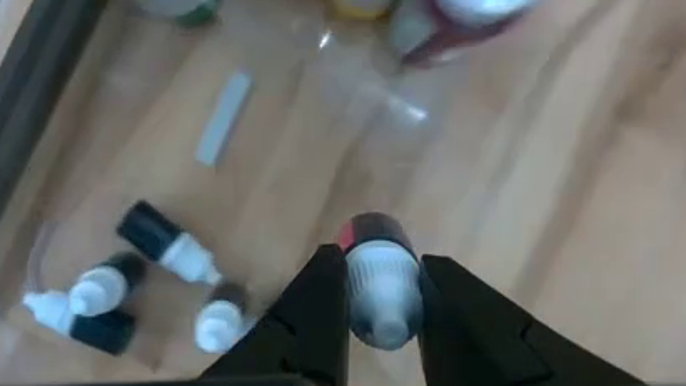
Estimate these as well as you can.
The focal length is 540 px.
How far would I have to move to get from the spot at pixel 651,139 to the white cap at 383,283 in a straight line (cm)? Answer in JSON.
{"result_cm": 21.6}
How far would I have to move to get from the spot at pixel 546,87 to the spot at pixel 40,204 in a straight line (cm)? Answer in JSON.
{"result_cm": 24.1}
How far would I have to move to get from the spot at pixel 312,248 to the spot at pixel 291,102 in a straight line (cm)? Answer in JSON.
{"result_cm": 6.8}
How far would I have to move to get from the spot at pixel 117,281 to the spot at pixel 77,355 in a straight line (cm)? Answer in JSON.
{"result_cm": 6.3}
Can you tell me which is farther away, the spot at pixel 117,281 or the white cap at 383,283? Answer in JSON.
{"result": "spot at pixel 117,281"}
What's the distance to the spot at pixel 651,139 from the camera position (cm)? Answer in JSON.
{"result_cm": 25.8}
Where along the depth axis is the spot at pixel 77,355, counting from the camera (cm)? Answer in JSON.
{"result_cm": 25.6}
